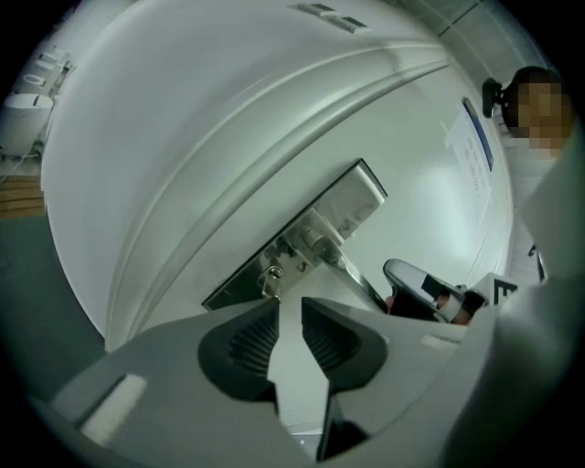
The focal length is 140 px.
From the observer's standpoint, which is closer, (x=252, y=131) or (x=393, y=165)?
(x=252, y=131)

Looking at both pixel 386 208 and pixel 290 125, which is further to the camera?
pixel 386 208

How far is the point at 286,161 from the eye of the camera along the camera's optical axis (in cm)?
16.2

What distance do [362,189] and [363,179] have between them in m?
0.013

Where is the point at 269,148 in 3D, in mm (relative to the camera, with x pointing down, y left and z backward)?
(-106, 29, -155)

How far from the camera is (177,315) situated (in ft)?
0.603

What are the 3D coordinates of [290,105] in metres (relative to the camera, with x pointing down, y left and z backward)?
(-0.163, 0.003, -0.138)

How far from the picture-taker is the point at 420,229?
0.611 feet

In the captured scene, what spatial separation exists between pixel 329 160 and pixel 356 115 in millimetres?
90

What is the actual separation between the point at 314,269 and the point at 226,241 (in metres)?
0.125

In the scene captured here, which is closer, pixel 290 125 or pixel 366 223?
pixel 290 125

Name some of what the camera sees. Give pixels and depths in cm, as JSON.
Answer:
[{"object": "door lock", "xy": [307, 228], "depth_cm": 16.9}, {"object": "key", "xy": [270, 279], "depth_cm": 17.9}]

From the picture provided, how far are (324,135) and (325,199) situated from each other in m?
0.088

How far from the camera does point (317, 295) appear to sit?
19.2 cm

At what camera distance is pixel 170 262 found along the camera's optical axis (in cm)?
16.8

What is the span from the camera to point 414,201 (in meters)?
0.178

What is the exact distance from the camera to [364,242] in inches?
7.24

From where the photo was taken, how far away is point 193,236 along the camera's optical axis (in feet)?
0.545
